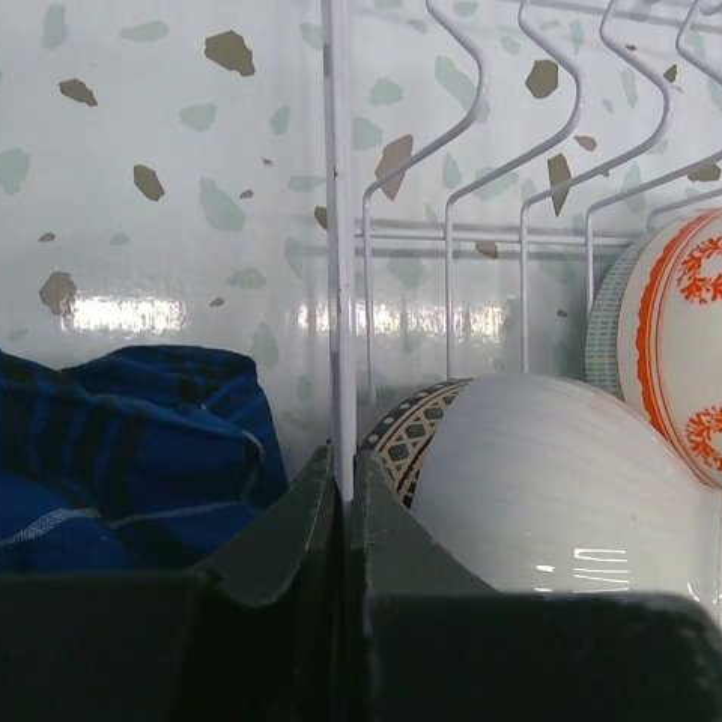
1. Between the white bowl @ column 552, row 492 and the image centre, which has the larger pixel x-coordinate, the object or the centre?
The object.
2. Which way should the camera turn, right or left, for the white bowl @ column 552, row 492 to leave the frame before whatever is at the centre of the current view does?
Left.
